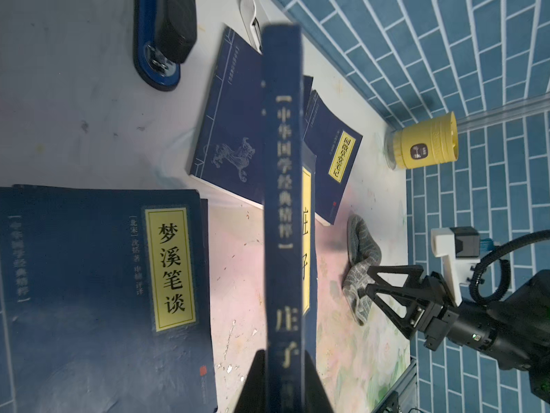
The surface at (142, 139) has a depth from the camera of twenty-two centimetres.
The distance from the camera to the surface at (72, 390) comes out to fourteen centimetres.
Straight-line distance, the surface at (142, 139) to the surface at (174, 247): eleven centimetres.
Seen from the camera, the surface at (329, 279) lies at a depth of forty-two centimetres.
